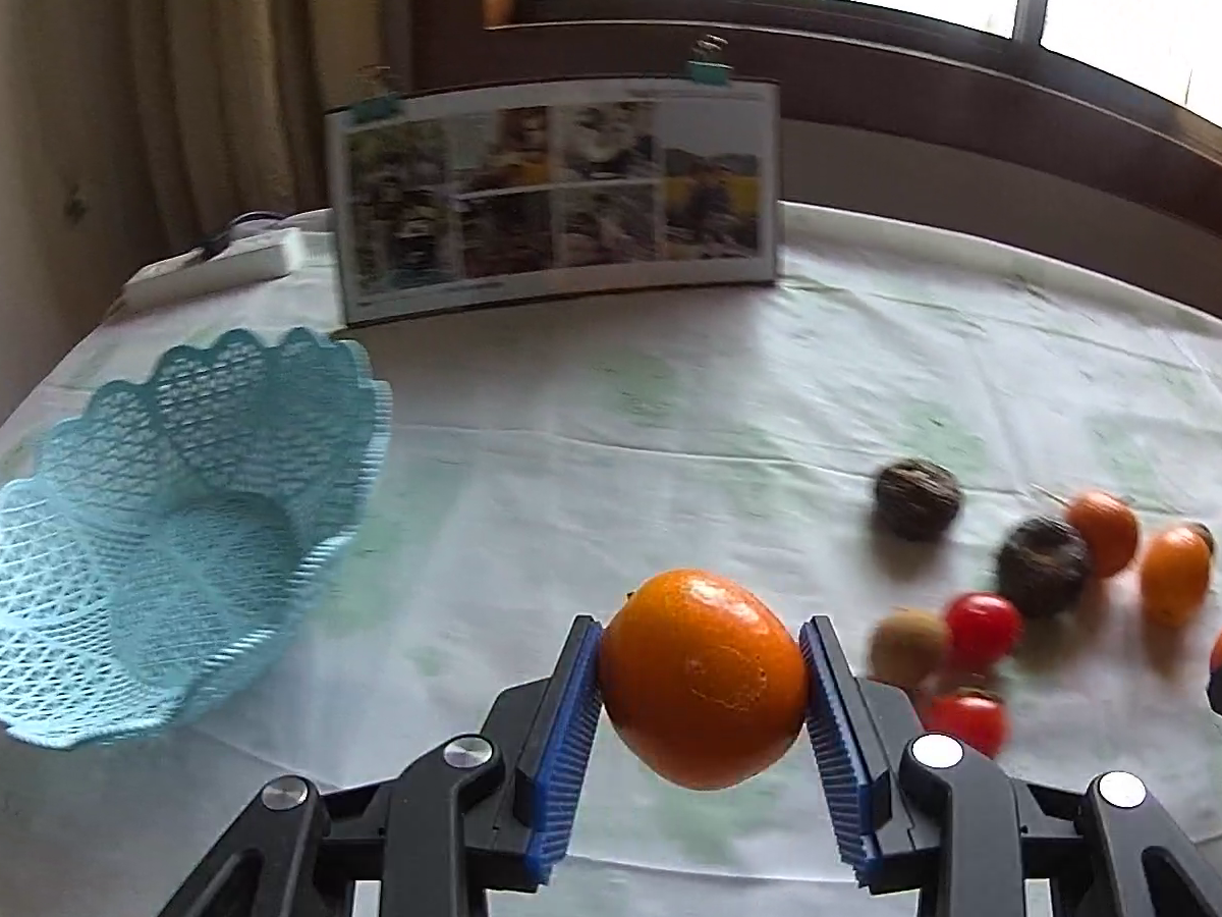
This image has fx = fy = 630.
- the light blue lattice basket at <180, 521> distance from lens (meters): 0.214
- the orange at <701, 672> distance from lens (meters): 0.100
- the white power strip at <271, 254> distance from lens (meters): 0.404
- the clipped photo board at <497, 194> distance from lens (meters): 0.343
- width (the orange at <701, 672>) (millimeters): 39
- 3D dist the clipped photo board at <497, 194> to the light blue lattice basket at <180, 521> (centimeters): 25.9
